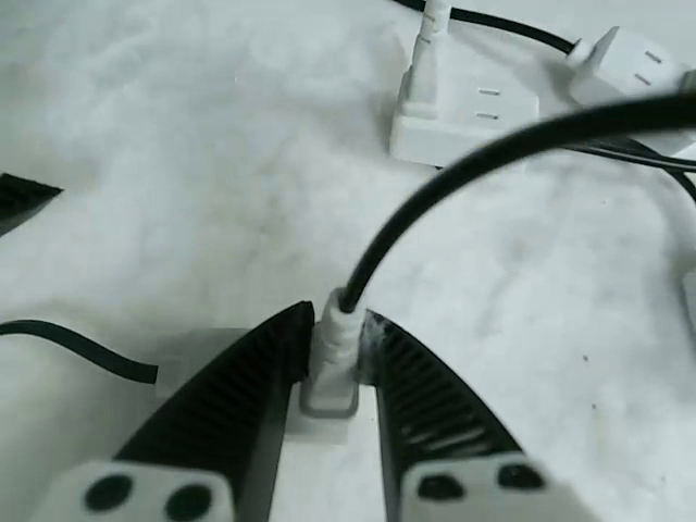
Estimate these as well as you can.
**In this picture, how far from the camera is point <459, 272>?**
16.2 cm

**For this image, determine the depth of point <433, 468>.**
7.9 cm

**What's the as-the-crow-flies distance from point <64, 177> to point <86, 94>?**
3.2 cm

